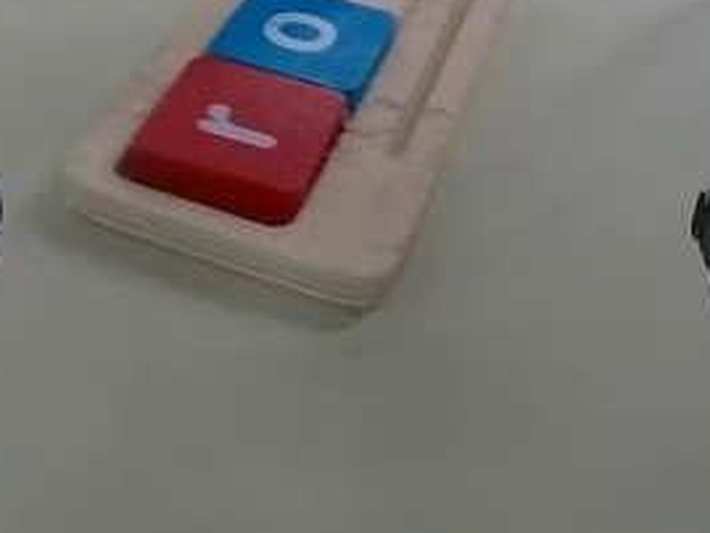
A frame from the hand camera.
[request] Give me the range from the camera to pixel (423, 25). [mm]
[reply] 203
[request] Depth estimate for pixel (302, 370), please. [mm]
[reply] 150
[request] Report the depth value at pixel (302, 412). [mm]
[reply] 145
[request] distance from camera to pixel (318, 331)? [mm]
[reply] 156
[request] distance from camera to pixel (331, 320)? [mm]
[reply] 158
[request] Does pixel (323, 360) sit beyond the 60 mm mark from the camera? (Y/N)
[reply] Y
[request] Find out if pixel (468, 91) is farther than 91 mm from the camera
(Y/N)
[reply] Y
